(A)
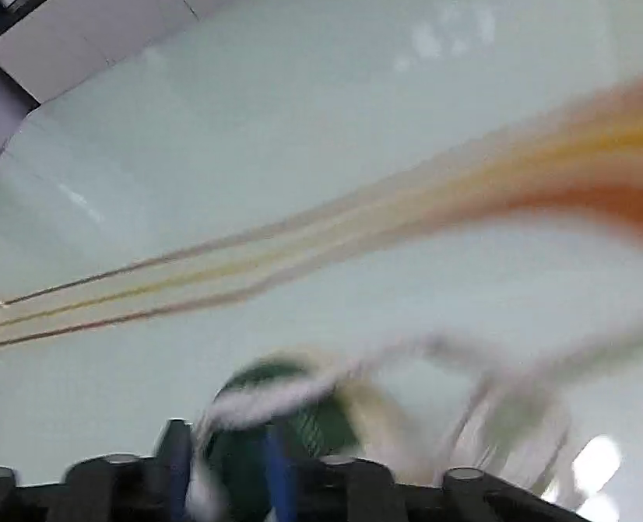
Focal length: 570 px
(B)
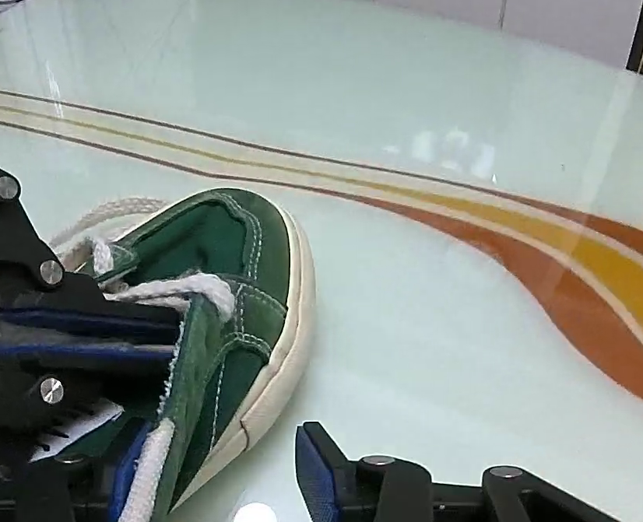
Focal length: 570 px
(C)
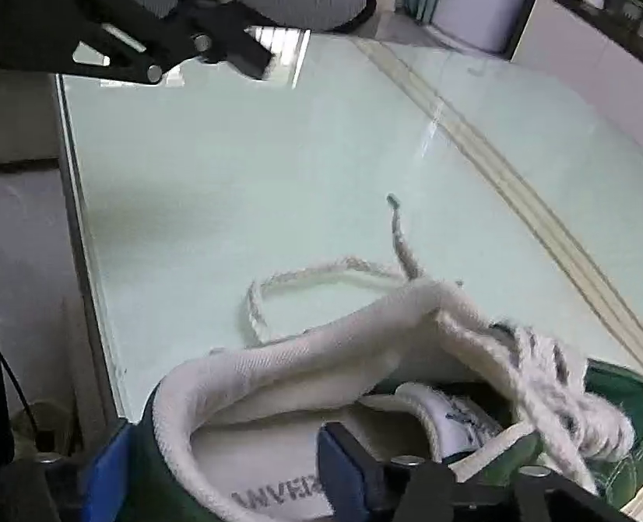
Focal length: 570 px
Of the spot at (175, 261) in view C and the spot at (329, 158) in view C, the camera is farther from the spot at (329, 158) in view C.
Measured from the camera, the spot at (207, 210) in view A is 52.7 centimetres away.
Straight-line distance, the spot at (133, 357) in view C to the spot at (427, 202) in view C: 25.2 centimetres.
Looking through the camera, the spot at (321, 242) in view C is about 35.7 centimetres away.
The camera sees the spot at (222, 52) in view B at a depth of 51.4 centimetres.
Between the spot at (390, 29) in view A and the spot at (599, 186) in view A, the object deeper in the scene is the spot at (390, 29) in view A.
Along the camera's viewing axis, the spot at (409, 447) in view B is 23.8 centimetres out.
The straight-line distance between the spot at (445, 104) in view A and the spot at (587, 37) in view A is 14.7 centimetres.
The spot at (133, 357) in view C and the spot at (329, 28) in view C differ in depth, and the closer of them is the spot at (133, 357) in view C.
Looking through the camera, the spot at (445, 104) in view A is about 47.5 centimetres away.
